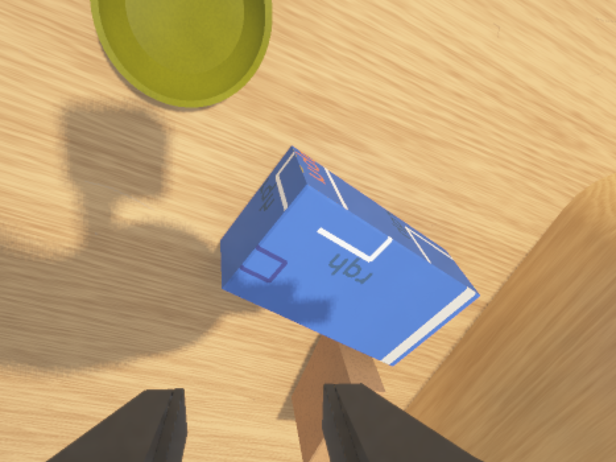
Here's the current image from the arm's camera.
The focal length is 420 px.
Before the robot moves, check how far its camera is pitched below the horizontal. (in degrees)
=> 55 deg.
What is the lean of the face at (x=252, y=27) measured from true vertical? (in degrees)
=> 30 deg.
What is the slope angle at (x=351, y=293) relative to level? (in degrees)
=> 0 deg.
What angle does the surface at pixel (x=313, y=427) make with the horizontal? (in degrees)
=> 90 deg.
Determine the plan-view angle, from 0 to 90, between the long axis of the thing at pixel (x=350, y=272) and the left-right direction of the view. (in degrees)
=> 39 deg.
